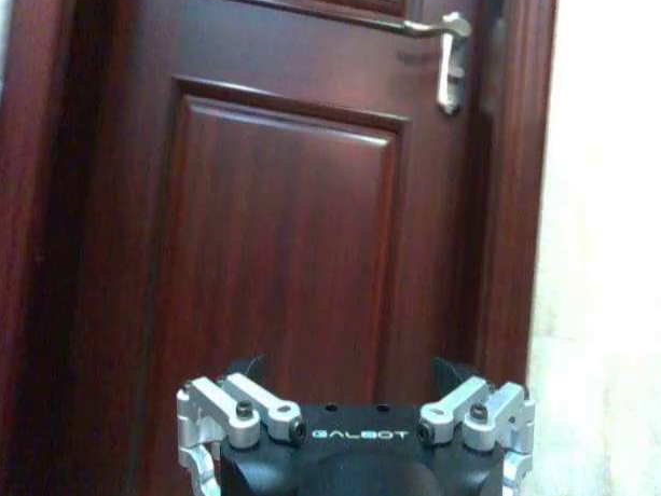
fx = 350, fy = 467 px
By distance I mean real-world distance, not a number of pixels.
spatial distance the spot at 534,299 to the spot at 456,33 - 360 mm.
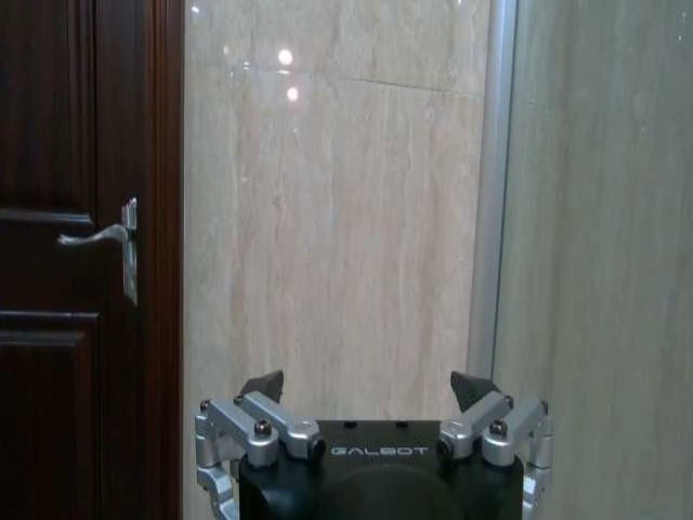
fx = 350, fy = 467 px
spatial distance the spot at 397,365 to the spot at 535,89 - 428 mm.
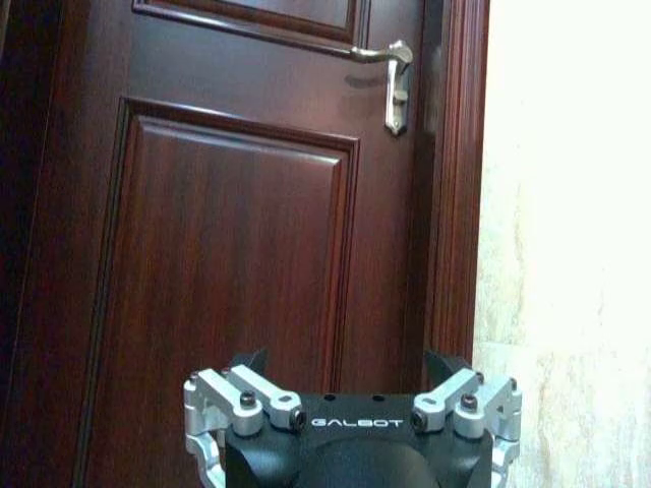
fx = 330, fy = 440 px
spatial distance the spot at 158,175 to the spot at 27,70 - 208 mm.
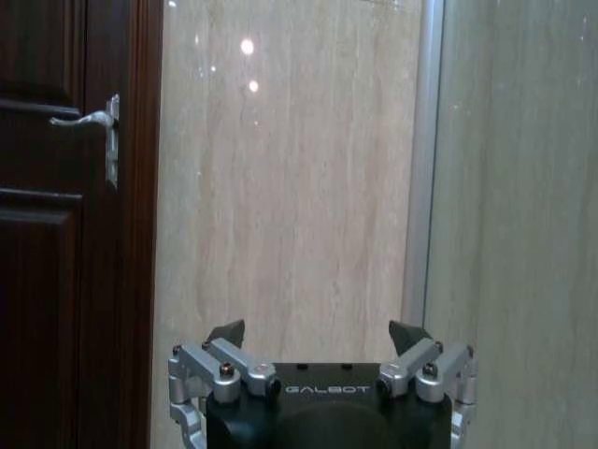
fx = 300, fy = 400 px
spatial distance the spot at 287,103 to the spot at 207,263 - 273 mm.
